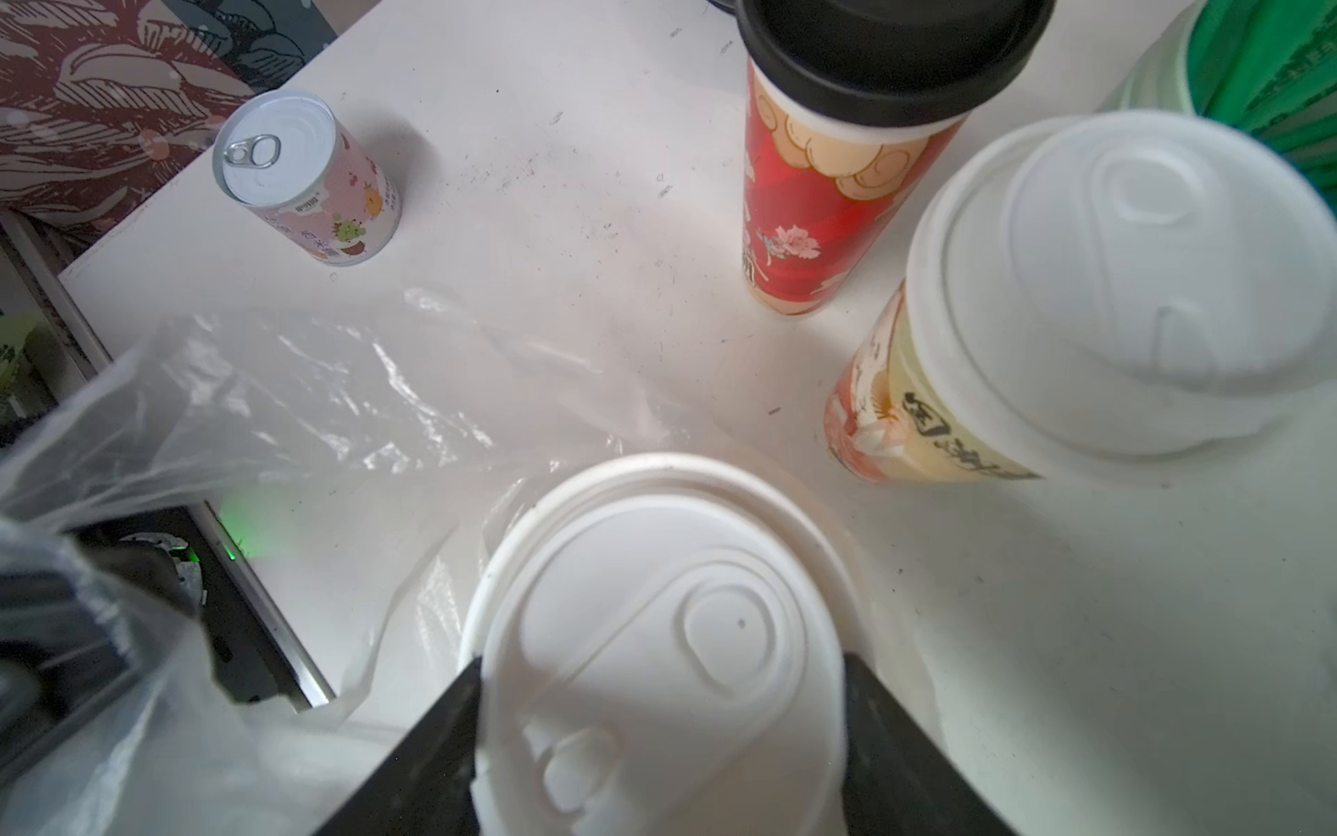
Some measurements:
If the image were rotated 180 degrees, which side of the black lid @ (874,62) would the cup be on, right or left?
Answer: left
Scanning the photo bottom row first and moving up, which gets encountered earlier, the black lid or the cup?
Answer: the cup
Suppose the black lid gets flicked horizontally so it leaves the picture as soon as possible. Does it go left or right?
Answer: right
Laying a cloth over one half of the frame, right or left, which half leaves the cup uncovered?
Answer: left
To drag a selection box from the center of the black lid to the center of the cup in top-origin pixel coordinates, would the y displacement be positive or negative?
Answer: positive
